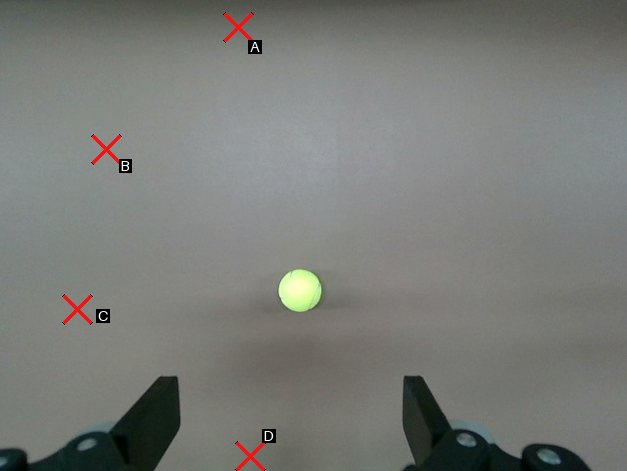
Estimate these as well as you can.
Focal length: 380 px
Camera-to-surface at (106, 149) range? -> 22.0in
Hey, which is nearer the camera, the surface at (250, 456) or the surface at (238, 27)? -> the surface at (250, 456)
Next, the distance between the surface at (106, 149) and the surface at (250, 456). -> 20.4in
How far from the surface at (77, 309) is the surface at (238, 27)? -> 19.1in
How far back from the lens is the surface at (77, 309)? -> 22.7in
